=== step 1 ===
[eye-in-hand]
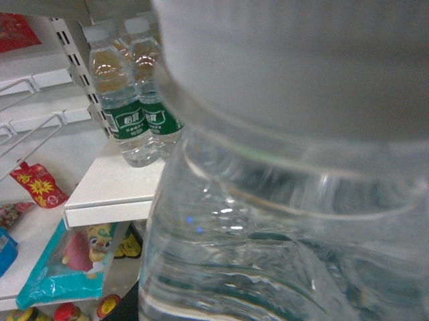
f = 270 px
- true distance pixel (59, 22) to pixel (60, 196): 50.2 centimeters.
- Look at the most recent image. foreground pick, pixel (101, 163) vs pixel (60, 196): Pixel (101, 163).
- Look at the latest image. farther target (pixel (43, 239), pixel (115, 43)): Pixel (43, 239).
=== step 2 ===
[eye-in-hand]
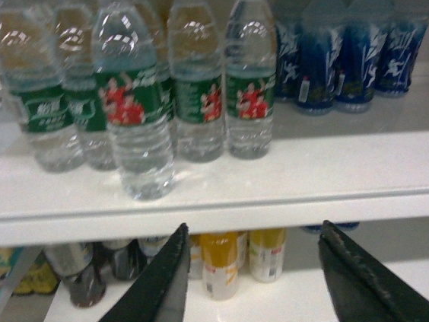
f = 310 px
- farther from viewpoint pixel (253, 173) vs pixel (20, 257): Pixel (20, 257).
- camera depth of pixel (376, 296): 6.6 centimeters.
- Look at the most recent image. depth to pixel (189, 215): 34.7 centimeters.
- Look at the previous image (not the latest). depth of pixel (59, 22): 58.9 centimeters.
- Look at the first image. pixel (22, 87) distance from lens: 63.9 centimeters.
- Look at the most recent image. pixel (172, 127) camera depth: 40.5 centimeters.
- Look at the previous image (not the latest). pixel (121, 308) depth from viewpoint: 9.2 centimeters.
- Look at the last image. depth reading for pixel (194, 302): 56.6 centimeters.
